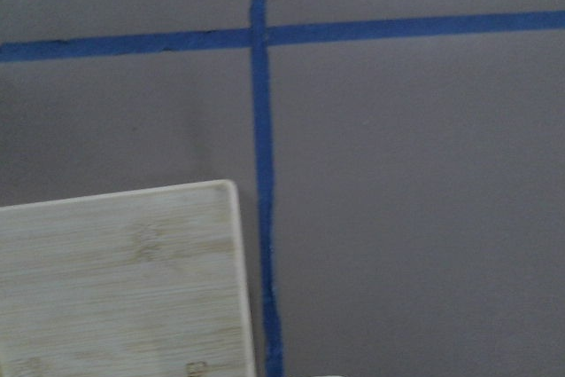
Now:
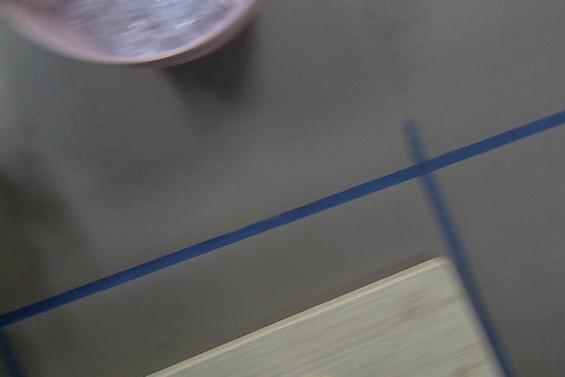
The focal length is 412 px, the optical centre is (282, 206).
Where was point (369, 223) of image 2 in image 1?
[137, 98]
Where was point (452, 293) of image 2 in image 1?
[228, 237]
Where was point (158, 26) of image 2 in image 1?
out of view
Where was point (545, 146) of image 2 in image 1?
[432, 64]
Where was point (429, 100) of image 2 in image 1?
out of view
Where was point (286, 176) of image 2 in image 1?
out of view
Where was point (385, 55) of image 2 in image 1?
out of view
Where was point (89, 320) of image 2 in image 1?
out of view
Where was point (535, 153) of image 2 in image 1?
[414, 68]
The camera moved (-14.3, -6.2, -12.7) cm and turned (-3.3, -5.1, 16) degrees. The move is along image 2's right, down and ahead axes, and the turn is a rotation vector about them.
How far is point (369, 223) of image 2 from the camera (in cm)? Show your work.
Same point in image 1: (137, 98)
Lens distortion: small
With the camera's turn undone = (137, 98) rotated by (3.3, 5.1, -16) degrees = (148, 115)
Disparity in x = 148 − 369 = -221 px
Pixels from centre = 148 − 282 = -134 px
Depth = (focal length × move right − pixels from centre × move ahead) ÷ disparity = (412 × (-14.3) − (-134) × (-12.7)) ÷ (-221) = (-5891.6 − 1701.8) ÷ (-221) = -7593.4 ÷ (-221) = 34.4 cm
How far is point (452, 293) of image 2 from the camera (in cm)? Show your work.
Same point in image 1: (228, 237)
Lens distortion: small
With the camera's turn undone = (228, 237) rotated by (3.3, 5.1, -16) degrees = (272, 222)
Disparity in x = 272 − 452 = -180 px
Pixels from centre = 272 − 282 = -10 px
Depth = (focal length × move right − pixels from centre × move ahead) ÷ disparity = (412 × (-14.3) − (-10) × (-12.7)) ÷ (-180) = (-5891.6 − 127) ÷ (-180) = -6018.6 ÷ (-180) = 33.4 cm
